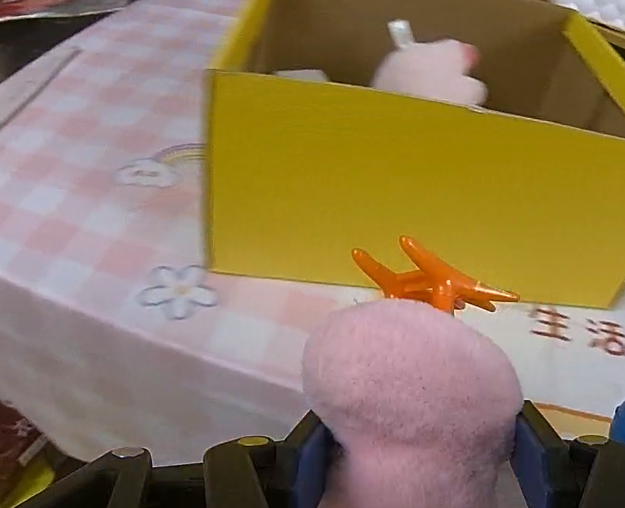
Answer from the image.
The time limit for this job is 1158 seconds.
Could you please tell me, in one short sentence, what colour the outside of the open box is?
The outside of the box is yellow.
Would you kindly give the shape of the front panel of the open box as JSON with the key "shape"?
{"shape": "rectangular"}
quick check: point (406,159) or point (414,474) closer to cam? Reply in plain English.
Point (414,474), by the look of it.
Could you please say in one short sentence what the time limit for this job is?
The time limit is 1158 seconds.
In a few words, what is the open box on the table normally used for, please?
Holding or storing things
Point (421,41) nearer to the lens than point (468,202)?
no
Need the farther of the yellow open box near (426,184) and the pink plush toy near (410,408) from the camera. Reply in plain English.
The yellow open box.
